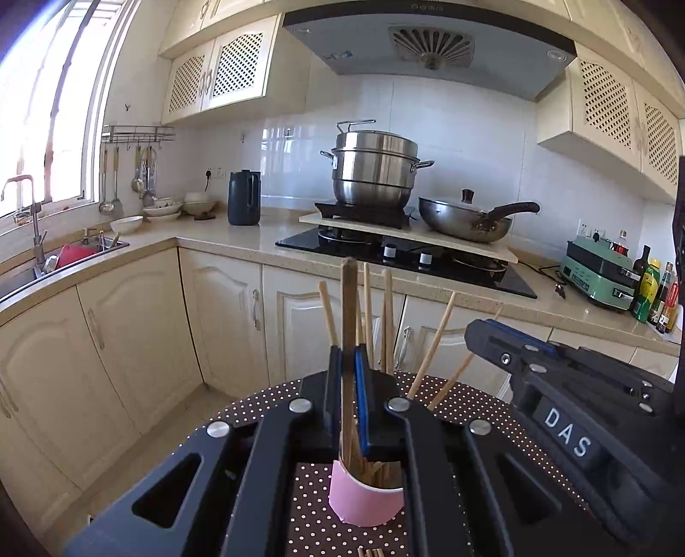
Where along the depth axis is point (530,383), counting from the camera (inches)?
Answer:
2.6 inches
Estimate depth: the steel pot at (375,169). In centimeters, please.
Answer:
72.9 centimeters
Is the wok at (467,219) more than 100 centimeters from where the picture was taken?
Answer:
No
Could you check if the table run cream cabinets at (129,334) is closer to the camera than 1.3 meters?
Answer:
Yes
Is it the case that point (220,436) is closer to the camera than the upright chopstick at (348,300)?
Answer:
Yes
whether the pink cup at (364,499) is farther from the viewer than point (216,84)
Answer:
No
